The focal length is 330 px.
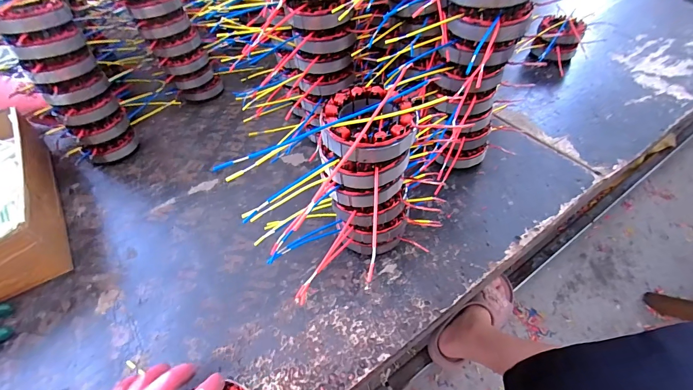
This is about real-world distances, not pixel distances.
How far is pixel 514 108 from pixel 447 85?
256 mm

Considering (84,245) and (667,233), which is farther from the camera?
(667,233)

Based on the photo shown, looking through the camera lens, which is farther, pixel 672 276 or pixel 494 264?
pixel 672 276

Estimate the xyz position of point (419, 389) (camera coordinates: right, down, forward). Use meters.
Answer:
(0.177, 0.468, 0.805)

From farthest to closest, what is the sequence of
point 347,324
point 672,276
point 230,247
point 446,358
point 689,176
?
point 689,176, point 672,276, point 446,358, point 230,247, point 347,324

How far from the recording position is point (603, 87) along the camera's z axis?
2.089ft

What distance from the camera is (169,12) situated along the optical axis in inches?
22.08

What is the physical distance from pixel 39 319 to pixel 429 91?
548mm

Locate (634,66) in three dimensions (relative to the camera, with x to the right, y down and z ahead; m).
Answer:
(0.584, -0.260, 0.679)

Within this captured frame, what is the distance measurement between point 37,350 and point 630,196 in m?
1.431

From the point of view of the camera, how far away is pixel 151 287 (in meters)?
0.409

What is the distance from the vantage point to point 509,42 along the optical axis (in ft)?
1.216

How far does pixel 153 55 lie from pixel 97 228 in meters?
0.336

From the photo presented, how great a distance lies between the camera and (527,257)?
0.869 metres

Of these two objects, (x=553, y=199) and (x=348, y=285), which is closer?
(x=348, y=285)

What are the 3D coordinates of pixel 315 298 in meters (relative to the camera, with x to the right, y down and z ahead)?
(-0.036, 0.121, 0.391)

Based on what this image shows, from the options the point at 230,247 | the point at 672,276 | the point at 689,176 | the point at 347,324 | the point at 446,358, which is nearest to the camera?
the point at 347,324

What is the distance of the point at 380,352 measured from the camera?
0.346 meters

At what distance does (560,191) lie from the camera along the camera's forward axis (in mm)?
469

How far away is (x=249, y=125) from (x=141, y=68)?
0.220 metres

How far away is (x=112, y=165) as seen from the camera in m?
0.555

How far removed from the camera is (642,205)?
1062mm

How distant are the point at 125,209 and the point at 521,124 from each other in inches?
25.38
